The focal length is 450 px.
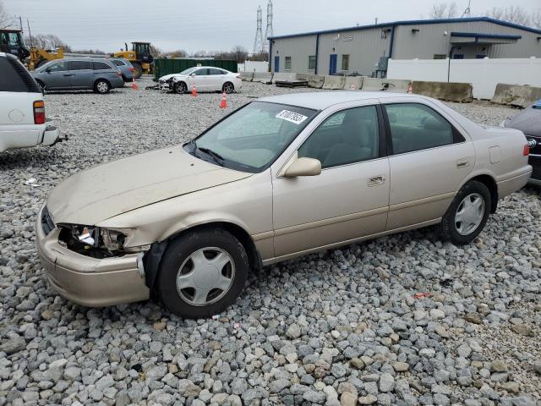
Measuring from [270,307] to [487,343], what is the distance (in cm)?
155

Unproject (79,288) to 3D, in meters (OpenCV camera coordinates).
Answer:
(-1.22, 0.54, 2.87)

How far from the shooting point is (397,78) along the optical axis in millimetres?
28219

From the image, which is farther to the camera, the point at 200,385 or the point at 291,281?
the point at 291,281

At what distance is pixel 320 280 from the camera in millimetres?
3893

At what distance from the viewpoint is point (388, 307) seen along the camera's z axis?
354 centimetres

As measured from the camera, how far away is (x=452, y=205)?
436cm

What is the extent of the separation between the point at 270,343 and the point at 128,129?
30.5 ft

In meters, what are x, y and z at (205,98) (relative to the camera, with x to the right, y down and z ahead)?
(-2.92, -4.71, 20.38)

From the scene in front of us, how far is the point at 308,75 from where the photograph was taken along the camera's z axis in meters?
29.1

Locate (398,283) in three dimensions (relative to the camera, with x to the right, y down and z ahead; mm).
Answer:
(1099, 693, 3879)

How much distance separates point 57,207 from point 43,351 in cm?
98

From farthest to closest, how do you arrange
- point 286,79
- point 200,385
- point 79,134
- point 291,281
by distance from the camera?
point 286,79 > point 79,134 > point 291,281 > point 200,385

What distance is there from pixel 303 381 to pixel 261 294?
1.04 metres

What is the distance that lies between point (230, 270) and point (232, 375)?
0.78 meters

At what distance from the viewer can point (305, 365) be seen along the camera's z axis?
2.85 m

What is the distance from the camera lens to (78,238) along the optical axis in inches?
117

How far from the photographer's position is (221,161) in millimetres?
3635

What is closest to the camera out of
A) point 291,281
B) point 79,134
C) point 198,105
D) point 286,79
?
point 291,281

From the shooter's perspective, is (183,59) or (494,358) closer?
(494,358)

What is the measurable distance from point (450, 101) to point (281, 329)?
65.0 feet

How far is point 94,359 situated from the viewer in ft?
9.43

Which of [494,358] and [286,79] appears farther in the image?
[286,79]
